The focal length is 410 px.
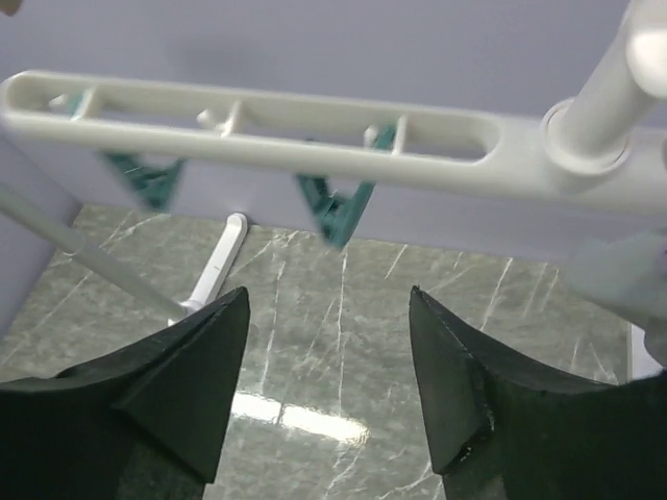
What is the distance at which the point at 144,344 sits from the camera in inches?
3.70

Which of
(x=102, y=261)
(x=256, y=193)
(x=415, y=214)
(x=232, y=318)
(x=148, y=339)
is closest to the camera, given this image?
(x=148, y=339)

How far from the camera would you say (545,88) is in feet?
1.133

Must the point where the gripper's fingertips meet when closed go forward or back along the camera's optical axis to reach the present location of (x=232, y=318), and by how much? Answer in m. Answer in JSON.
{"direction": "back", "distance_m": 0.018}

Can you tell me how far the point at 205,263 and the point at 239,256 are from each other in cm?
5.8

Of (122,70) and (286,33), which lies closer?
(286,33)

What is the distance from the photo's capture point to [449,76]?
14.14 inches

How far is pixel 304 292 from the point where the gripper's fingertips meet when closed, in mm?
471

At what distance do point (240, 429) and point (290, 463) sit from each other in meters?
0.081

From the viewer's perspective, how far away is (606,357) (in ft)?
1.635

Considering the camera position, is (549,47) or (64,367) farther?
(64,367)

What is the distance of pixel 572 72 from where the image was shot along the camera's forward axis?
1.074ft

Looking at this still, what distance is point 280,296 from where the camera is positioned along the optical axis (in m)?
0.619

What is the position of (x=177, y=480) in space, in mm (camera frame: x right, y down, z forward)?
(-36, 51, 89)

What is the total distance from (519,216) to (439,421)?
452mm

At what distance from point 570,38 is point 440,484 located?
1.085 feet

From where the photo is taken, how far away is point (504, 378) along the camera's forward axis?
0.070 meters

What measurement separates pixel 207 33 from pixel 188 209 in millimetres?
388

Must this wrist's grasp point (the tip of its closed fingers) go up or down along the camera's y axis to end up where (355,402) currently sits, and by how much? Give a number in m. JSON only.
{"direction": "down", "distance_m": 0.181}

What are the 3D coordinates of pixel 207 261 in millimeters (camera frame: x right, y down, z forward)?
(-219, 23, 673)

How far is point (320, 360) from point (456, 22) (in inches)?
16.88

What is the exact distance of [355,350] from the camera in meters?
0.559

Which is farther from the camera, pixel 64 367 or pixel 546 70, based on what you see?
pixel 64 367

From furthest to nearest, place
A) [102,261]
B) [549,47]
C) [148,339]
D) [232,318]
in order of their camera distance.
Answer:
[102,261] → [549,47] → [232,318] → [148,339]

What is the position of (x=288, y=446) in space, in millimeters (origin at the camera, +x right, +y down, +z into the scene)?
(-67, 252, 518)

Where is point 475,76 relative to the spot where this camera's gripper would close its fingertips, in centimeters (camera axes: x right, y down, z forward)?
(12.2, -16.7, 20.4)

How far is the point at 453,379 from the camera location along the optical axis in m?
0.090
